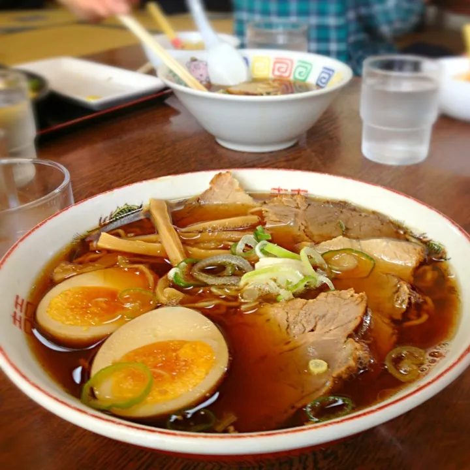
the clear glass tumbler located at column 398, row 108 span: 0.111 m.
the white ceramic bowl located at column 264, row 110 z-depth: 0.673 m.
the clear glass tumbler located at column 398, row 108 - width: 0.079 m.
